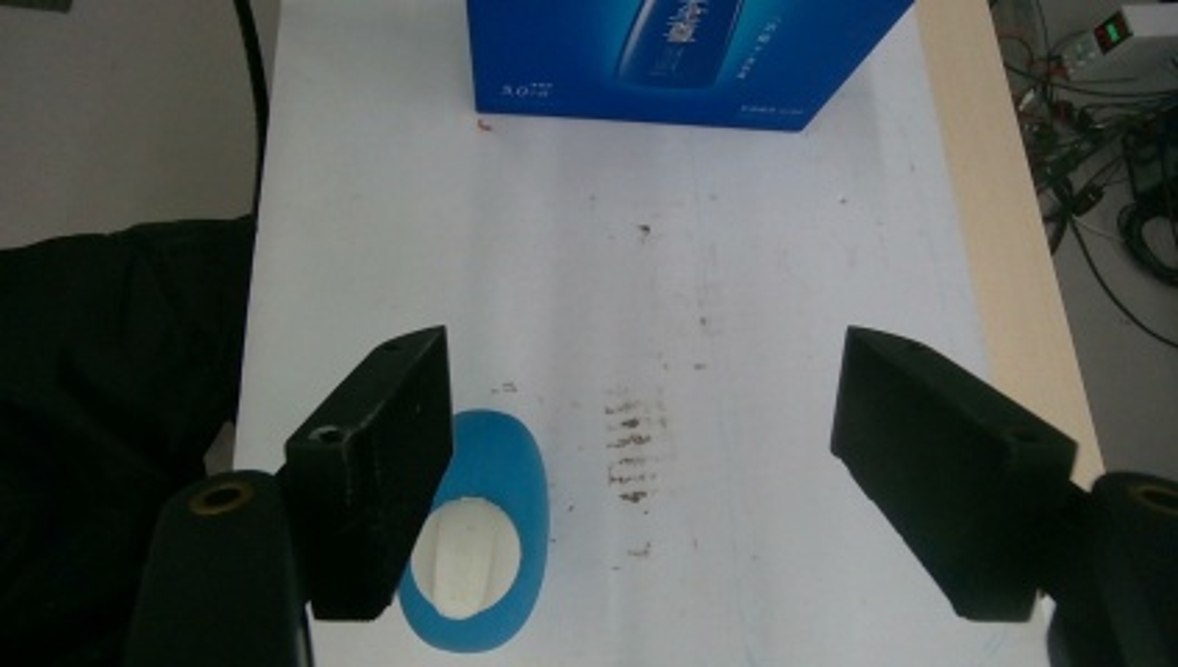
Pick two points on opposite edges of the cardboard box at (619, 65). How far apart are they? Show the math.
Actual size ≈ 24.3 cm
Edges: (473, 65), (857, 65)
Size in the image = 857 - 473 = 384 px
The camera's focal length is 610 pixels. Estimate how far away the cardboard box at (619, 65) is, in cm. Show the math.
Depth = focal length · actual size / size in the image = 610 · 24.3 / 384 = 38.6 cm
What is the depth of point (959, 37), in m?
0.51
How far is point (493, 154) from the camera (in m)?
0.42
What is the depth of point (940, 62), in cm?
50.4
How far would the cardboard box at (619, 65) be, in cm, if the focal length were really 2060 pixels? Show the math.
Depth = focal length · actual size / size in the image = 2060 · 24.3 / 384 = 130.4 cm
